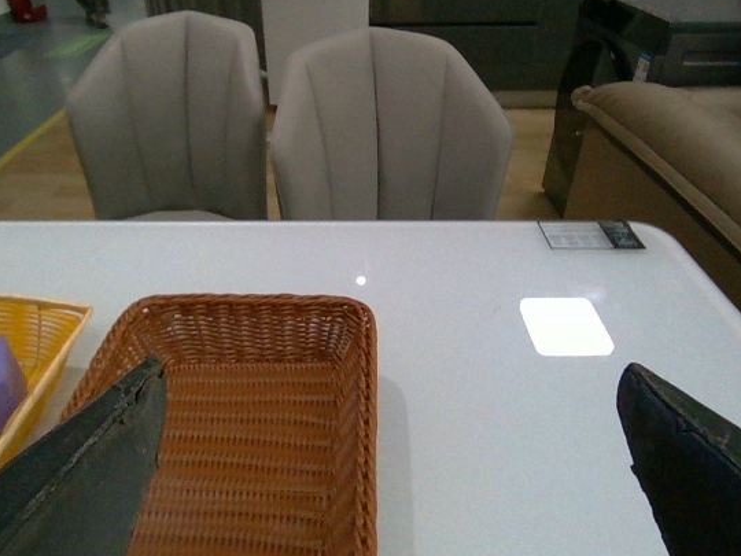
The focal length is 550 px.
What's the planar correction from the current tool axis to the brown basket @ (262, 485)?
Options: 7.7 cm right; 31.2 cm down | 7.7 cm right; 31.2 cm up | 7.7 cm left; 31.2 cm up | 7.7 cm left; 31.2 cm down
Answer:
7.7 cm left; 31.2 cm down
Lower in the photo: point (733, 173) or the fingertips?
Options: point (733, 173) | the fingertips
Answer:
the fingertips
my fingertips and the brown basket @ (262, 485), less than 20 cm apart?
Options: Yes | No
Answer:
No
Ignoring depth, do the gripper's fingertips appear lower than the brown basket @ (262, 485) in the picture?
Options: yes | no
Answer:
no
